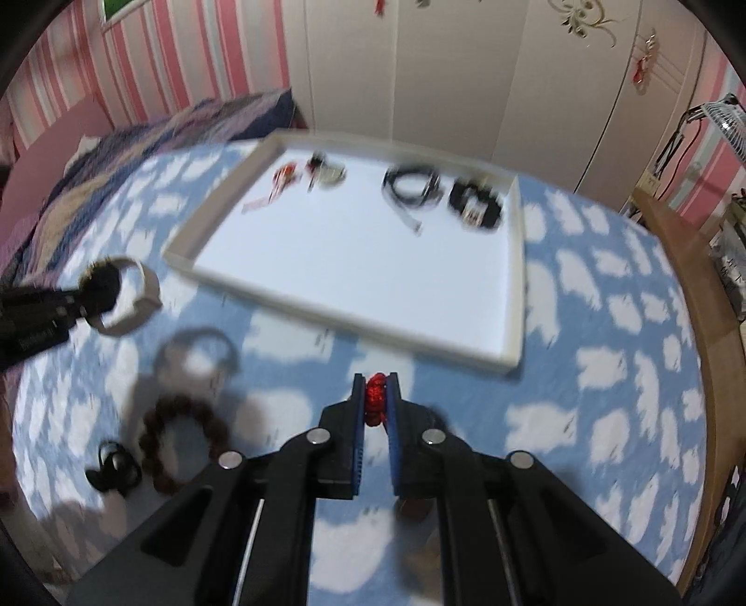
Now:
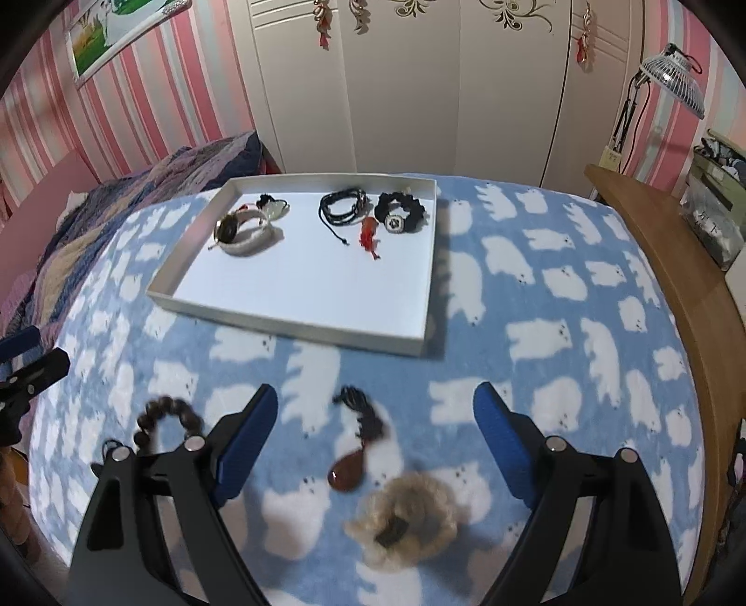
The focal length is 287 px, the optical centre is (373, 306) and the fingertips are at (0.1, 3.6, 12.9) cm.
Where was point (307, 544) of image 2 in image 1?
[361, 577]
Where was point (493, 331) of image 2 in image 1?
[566, 354]
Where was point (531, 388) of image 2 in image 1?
[593, 418]
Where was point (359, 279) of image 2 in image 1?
[433, 275]
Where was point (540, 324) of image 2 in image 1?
[604, 352]
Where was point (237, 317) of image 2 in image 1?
[283, 301]
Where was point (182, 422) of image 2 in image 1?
[205, 429]
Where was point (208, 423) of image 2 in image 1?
[237, 436]
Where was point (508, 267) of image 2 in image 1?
[579, 287]
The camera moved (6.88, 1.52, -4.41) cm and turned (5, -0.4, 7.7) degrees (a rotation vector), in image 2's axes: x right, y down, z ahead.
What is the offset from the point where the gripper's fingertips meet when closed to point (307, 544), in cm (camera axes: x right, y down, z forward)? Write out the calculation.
Same point in image 1: (361, 577)
Lens distortion: too large to triangulate
Depth by eye ≈ 15.9 cm
Right of the camera ≈ -5.1 cm
Down from the camera ≈ 18.2 cm
Offset = (right, down, depth) - fingertips = (-5.1, 18.2, 15.9) - (0.1, 3.6, 12.9) = (-5.2, 14.6, 3.0) cm
Between the fingers? no
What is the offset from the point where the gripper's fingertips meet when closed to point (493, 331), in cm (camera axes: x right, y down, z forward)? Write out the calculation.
Same point in image 1: (566, 354)
Lens distortion: too large to triangulate
Depth by eye ≈ 25.4 cm
Right of the camera ≈ 11.3 cm
Down from the camera ≈ 2.3 cm
Offset = (right, down, depth) - fingertips = (11.3, 2.3, 25.4) - (0.1, 3.6, 12.9) = (11.2, -1.3, 12.5) cm
Between the fingers? no
